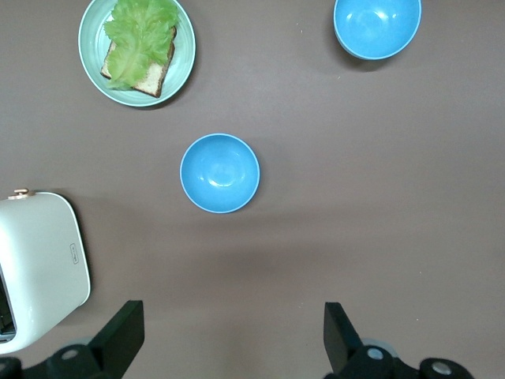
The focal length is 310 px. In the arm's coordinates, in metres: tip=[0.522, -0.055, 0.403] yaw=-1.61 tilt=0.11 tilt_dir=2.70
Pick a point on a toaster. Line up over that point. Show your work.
Toaster: pixel (44, 283)
Where the gripper would land: (258, 186)
Gap right in the image ≈ -0.332 m
Gap up in the image ≈ -0.126 m
Image right, in the arm's axes = (cos(yaw), sin(yaw)) = (cos(-1.61), sin(-1.61)) = (-0.039, -0.999)
Image up, in the arm's axes = (-sin(yaw), cos(yaw)) = (0.999, -0.039)
Move = gap right × image right + gap up × image up = -0.332 × (-0.039, -0.999) + (-0.126) × (0.999, -0.039) = (-0.113, 0.337) m
New position = tip + move = (0.522, -0.055) + (-0.113, 0.337) = (0.409, 0.282) m
Distance to move = √((-0.113)² + 0.337²) = 0.355 m
Lined up already (within 0.02 m)? 0.355 ≥ 0.02, so no
